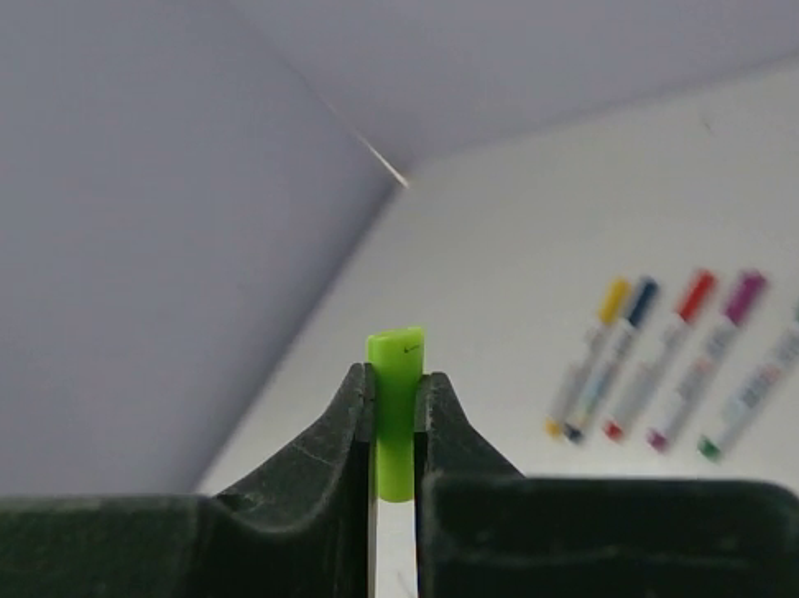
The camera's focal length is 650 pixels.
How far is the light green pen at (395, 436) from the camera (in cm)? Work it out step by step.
Actual size ≈ 3.6 cm
Endpoints: (395, 331), (395, 501)
Size in pixels = 501 - 331 = 170 px
Distance = focal length × actual size / size in pixels = 650 × 3.6 / 170 = 13.8 cm
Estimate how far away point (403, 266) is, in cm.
79.6
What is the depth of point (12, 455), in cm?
69.6
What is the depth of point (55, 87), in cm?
72.4
